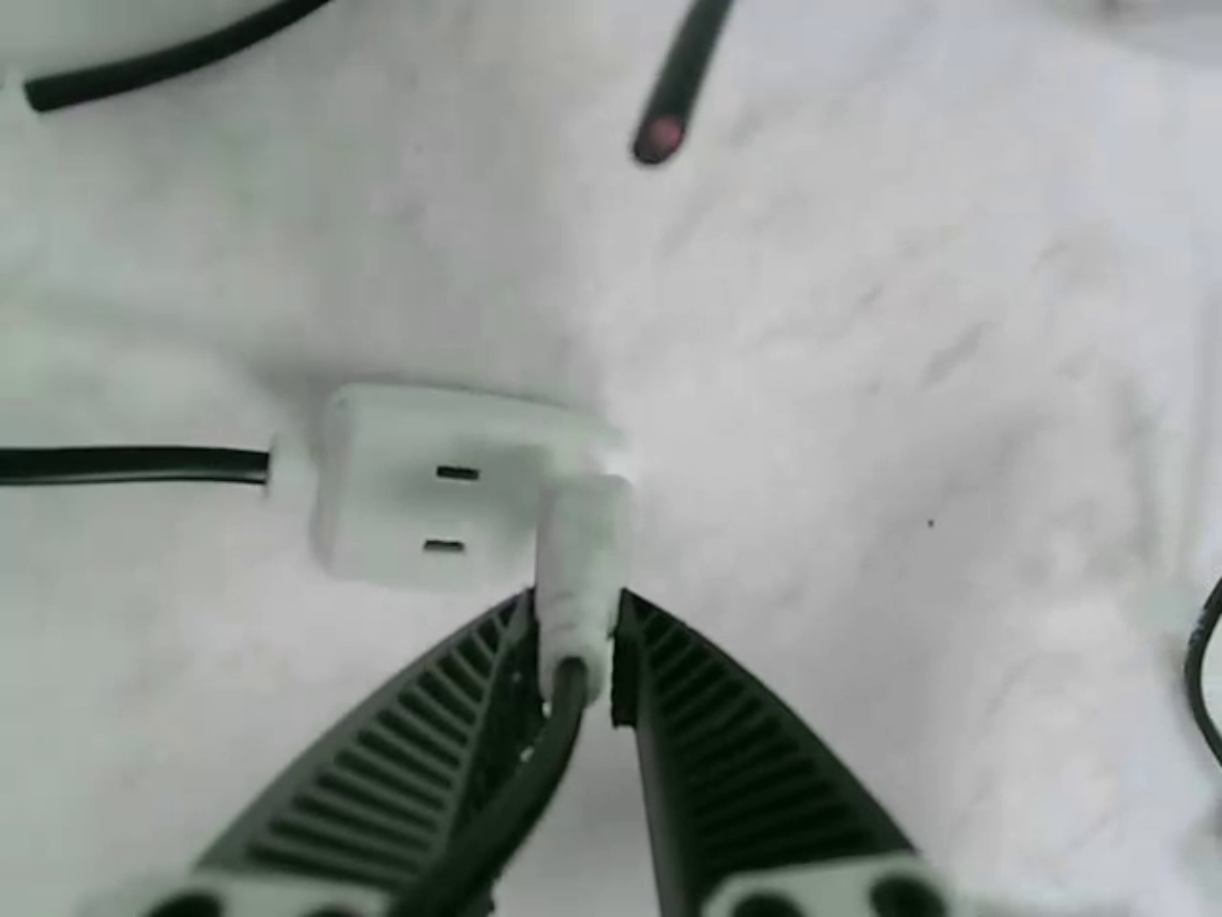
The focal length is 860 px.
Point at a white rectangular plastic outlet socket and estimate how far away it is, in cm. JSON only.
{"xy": [434, 472], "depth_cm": 15.6}
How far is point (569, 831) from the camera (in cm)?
19.1
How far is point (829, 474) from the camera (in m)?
0.177
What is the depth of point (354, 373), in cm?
15.0
